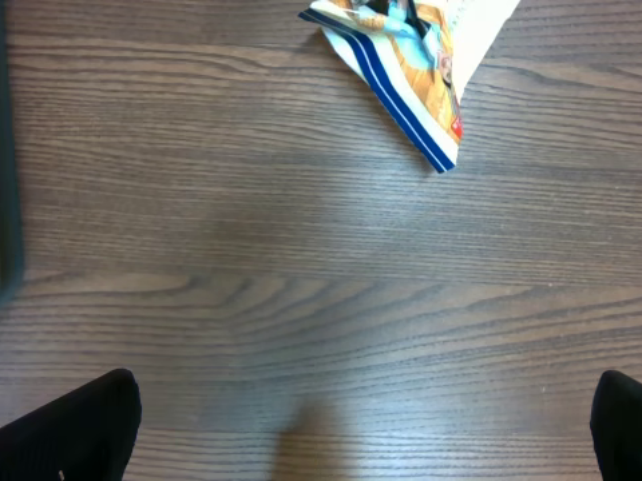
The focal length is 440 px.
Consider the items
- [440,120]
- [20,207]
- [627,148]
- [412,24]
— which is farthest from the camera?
[20,207]

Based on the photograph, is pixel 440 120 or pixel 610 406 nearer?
pixel 610 406

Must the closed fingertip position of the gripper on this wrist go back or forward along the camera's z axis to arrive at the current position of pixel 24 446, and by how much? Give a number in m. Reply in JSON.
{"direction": "back", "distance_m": 0.028}

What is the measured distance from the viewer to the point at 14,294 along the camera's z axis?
32.7 cm

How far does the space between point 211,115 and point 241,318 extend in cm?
14.7

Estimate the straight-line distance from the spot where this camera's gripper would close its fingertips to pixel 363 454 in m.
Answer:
0.28

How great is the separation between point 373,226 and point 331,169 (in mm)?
51

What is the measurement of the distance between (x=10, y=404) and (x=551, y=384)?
411 millimetres

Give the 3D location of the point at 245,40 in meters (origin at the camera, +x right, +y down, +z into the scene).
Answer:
(-0.051, -0.138, 0.304)

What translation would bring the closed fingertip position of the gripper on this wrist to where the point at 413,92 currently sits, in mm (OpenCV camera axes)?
(47, -120, 153)

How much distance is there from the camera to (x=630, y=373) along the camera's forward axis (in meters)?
0.32

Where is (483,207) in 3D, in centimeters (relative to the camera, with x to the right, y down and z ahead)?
(11.9, -2.4, 30.9)

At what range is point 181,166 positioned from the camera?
31.6cm

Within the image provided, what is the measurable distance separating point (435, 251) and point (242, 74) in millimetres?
186

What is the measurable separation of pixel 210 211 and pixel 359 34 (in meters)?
0.16

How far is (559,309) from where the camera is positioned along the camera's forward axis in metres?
0.32

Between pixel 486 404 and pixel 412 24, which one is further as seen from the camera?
pixel 486 404

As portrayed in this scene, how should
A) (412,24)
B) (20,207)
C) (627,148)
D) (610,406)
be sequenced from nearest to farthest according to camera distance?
1. (610,406)
2. (412,24)
3. (627,148)
4. (20,207)

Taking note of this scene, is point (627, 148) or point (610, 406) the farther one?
point (627, 148)

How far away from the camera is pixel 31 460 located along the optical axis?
66mm

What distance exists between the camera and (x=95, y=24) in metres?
0.31

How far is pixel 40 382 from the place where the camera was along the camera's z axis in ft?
1.11

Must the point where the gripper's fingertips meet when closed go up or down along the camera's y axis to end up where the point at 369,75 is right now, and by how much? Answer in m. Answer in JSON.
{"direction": "up", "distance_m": 0.131}

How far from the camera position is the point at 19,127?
0.32 meters

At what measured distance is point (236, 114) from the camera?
31.0cm

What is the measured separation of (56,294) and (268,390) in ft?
0.55

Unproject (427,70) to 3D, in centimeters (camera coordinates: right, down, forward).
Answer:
(6.1, -9.7, 24.2)
